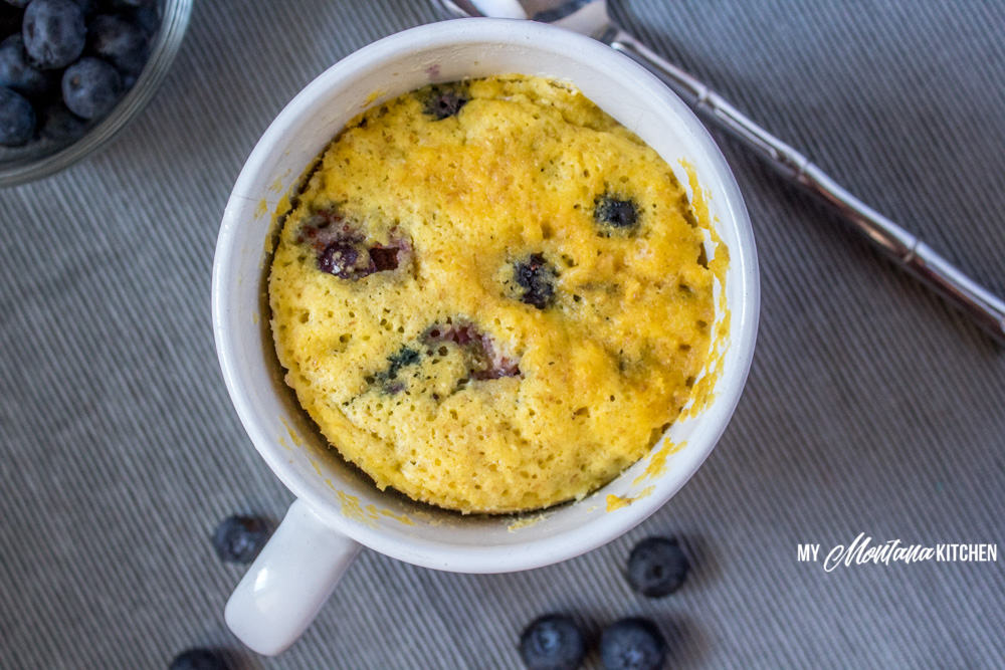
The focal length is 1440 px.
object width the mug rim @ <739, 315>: 9 cm
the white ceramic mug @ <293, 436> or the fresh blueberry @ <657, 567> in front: the white ceramic mug
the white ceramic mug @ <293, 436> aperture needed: 9 cm
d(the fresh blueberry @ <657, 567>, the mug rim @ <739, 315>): 8 cm
